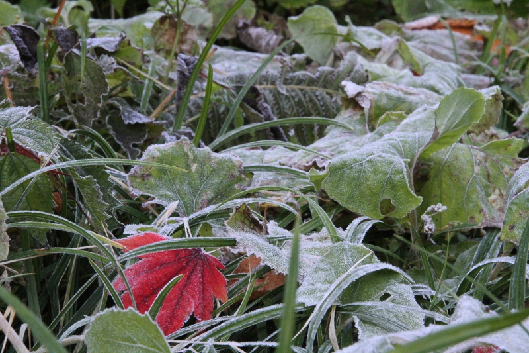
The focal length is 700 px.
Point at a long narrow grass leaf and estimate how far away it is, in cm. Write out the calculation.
Location: (290, 295)
Opposite edges: (284, 352), (298, 216)
Span in pixels = √((298 - 284)² + (352 - 216)²) = 137 px
Physical span ≈ 8.0 cm
Distance from the camera = focal length · physical span / span in pixels = 700 · 8.0 / 137 = 40.9 cm
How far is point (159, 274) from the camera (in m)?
0.593
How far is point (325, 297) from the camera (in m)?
0.542
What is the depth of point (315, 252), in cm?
60.6
